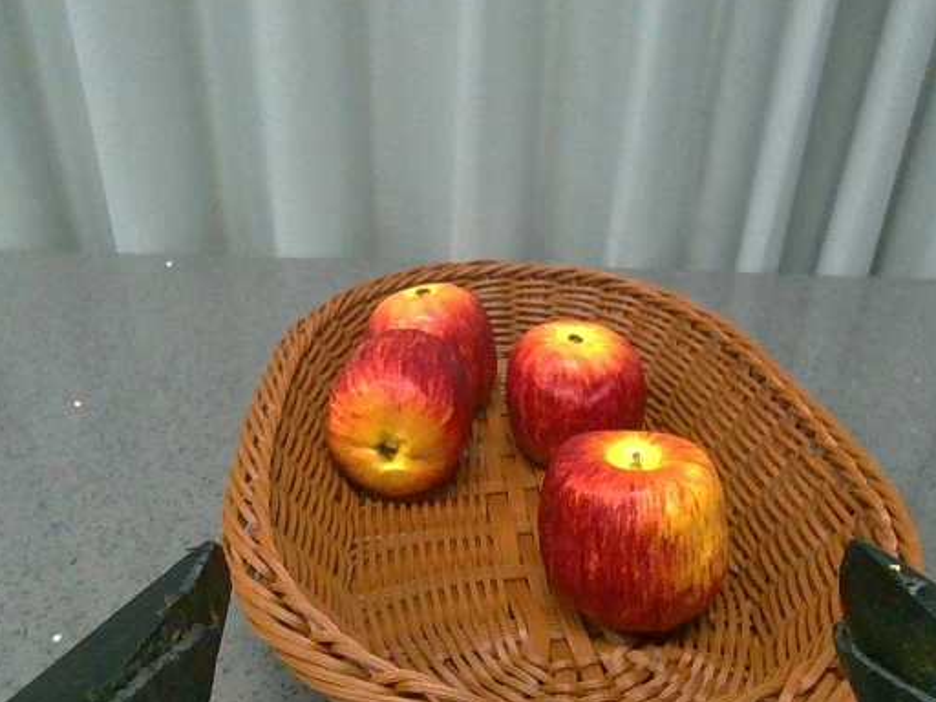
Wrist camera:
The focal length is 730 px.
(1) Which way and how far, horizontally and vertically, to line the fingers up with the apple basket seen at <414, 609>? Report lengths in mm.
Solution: left by 25 mm, down by 140 mm
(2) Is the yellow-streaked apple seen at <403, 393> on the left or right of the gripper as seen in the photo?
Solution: left
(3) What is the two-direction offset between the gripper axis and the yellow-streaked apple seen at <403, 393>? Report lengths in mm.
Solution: left by 31 mm, down by 82 mm
